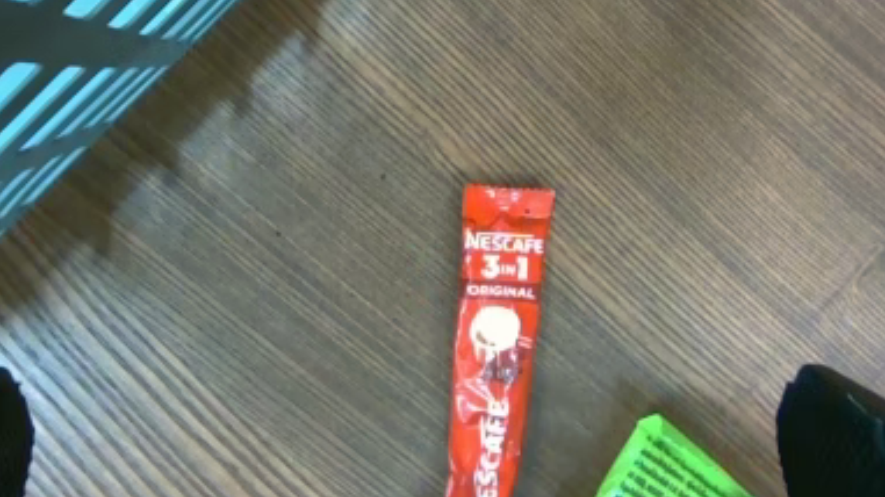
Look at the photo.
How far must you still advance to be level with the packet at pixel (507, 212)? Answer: 0.174 m
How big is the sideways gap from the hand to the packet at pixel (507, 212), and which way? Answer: 0.037 m right
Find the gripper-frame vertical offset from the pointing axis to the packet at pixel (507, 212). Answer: 0.077 m down
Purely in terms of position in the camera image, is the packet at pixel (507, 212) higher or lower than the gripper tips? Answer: higher
